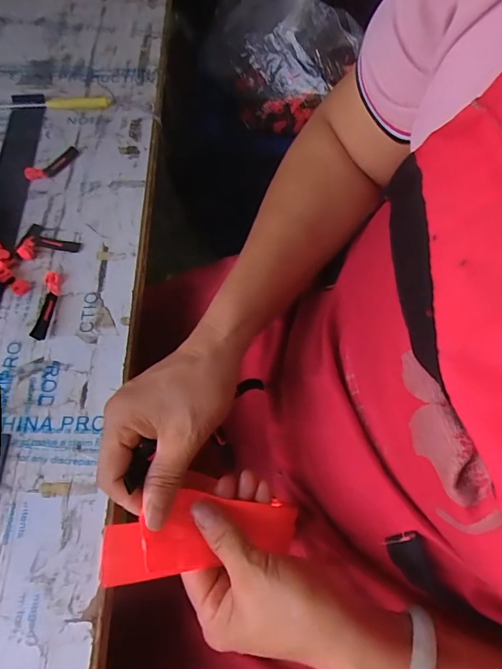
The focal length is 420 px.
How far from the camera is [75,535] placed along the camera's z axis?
0.314m

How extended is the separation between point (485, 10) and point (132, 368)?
32.8 centimetres

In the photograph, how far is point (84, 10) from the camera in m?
0.584

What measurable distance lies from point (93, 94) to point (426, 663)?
630 mm

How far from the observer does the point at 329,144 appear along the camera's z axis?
33.7 cm

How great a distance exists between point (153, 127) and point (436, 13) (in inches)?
15.14

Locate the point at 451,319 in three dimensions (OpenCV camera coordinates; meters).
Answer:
(0.086, -0.006, 0.180)

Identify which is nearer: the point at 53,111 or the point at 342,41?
the point at 53,111

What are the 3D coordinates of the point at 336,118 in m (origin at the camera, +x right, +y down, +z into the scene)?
(0.069, -0.174, 0.339)

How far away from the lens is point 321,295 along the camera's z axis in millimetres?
354

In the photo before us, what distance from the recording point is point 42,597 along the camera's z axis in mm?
296

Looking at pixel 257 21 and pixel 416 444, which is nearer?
pixel 416 444

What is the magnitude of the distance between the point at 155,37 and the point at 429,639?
27.60 inches

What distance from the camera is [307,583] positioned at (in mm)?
246

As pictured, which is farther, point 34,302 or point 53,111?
point 53,111

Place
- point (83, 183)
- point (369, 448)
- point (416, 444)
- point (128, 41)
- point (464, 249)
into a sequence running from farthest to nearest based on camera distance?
point (128, 41)
point (83, 183)
point (369, 448)
point (416, 444)
point (464, 249)

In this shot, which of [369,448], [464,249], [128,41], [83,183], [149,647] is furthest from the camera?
[128,41]

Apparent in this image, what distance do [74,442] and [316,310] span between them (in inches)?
8.95

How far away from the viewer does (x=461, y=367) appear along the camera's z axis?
177 millimetres

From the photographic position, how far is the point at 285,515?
12.30 inches

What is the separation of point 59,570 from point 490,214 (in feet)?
1.148

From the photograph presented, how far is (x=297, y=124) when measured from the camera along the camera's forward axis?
70.5 centimetres

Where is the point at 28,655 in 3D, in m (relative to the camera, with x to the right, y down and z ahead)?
(-0.150, 0.217, 0.283)
